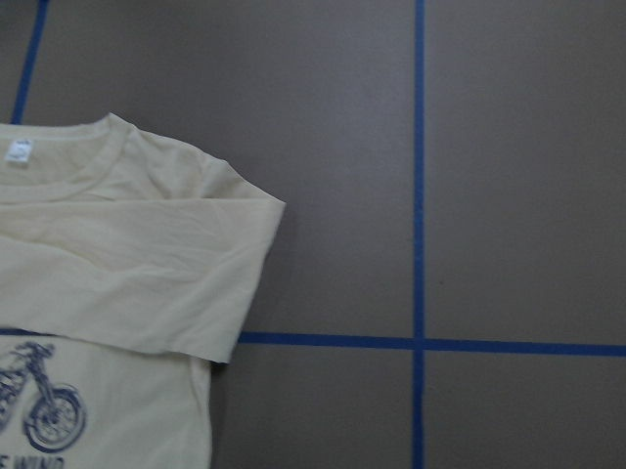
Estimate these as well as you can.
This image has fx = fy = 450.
Along the camera's viewing axis, pixel (491, 447) is fifteen inches out.
Relative to the camera, pixel (303, 316) sits at a depth of sixteen inches.
The camera is separated from pixel (471, 377) by sixteen inches.
